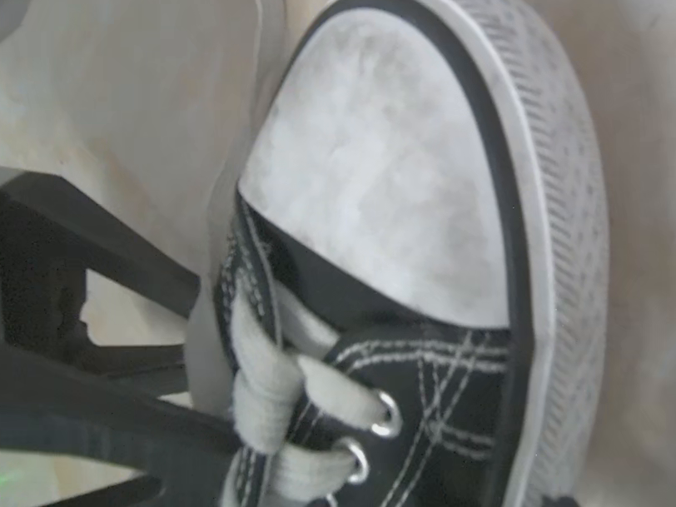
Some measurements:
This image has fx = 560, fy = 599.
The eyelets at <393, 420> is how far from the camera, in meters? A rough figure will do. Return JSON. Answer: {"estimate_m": 0.11}
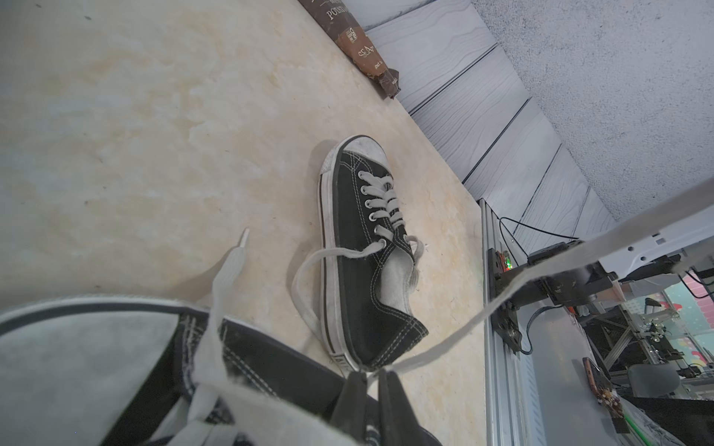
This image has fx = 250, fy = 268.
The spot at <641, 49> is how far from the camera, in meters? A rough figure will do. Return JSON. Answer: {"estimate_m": 0.46}
